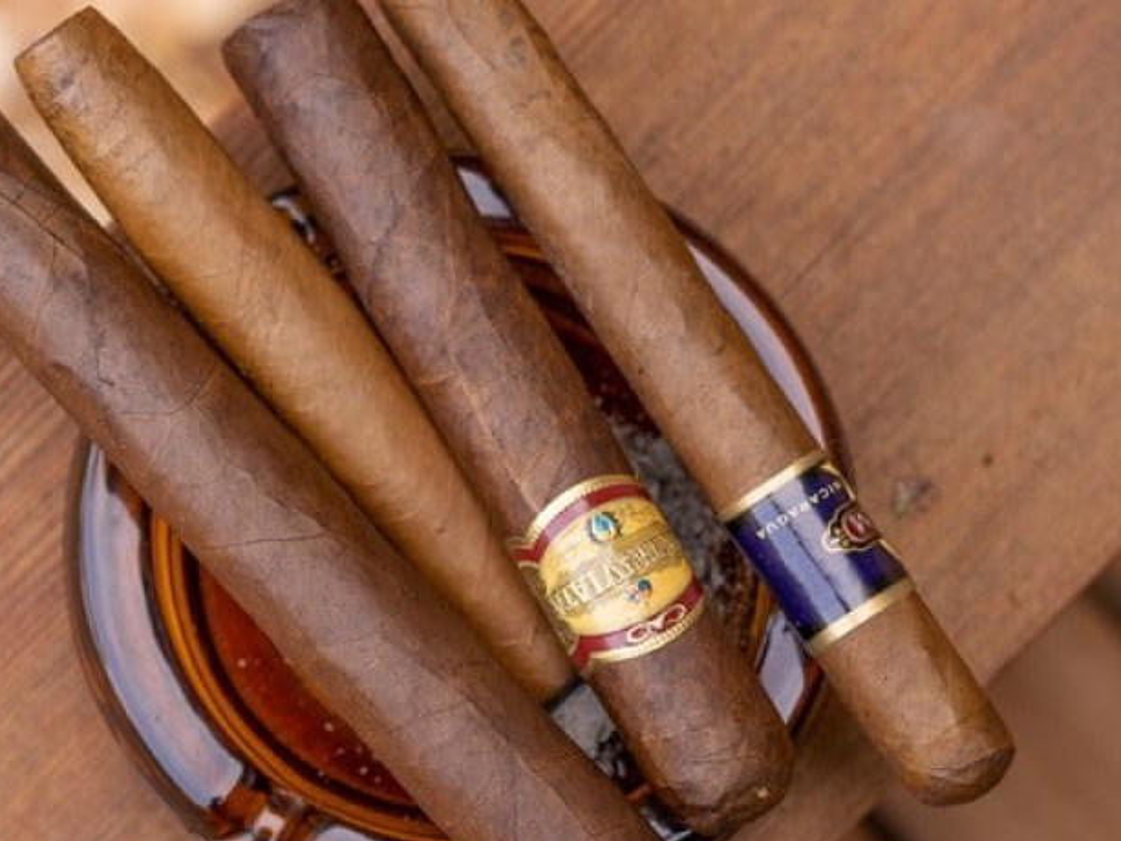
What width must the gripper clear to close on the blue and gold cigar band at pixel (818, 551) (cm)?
Probably around 1.6cm.
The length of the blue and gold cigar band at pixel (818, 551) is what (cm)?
Approximately 2.2cm.
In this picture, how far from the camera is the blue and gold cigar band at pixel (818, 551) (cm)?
About 36.0cm from the camera.
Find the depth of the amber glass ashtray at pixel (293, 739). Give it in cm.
Somewhere near 38.4cm.
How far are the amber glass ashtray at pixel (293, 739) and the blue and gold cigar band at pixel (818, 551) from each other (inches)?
roughly 3.0in
